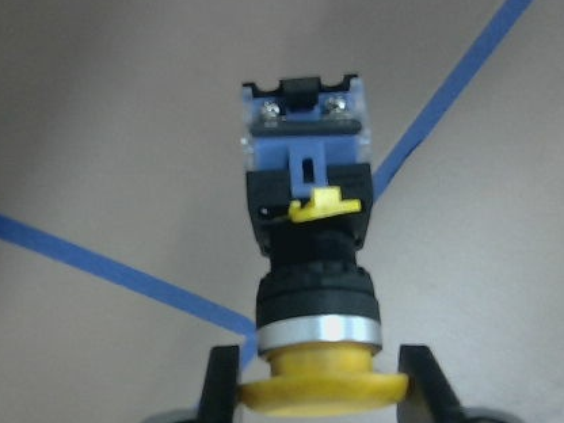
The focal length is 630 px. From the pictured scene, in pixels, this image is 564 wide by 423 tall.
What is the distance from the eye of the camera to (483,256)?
30.7 cm

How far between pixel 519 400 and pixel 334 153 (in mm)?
278

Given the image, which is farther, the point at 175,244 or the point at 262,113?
the point at 175,244

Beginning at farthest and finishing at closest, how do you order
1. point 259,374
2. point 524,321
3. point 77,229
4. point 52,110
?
point 524,321 > point 259,374 > point 77,229 > point 52,110

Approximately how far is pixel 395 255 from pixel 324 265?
6.08 inches

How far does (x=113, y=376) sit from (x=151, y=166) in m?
0.105

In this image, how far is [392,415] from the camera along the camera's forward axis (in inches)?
13.55

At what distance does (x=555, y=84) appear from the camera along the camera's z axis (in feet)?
0.890

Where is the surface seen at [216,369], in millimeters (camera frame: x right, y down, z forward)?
(-14, 35, 137)

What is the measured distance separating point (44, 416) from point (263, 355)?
0.609 feet

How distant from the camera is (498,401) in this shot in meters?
0.362

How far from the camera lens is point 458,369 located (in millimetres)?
340

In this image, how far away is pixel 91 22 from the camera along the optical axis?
0.700ft

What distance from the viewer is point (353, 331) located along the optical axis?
0.138 m

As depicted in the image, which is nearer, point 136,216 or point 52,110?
point 52,110

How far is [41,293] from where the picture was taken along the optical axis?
25.6 centimetres

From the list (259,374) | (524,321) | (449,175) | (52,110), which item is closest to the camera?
(52,110)

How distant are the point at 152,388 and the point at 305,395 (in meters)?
0.180

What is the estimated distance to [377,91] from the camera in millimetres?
252

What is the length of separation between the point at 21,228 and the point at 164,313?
71mm

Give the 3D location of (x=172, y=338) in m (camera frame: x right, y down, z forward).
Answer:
(-0.050, 0.058, 0.283)

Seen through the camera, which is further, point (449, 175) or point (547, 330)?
point (547, 330)

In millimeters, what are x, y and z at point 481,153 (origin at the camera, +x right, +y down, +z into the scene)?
(88, -25, 278)
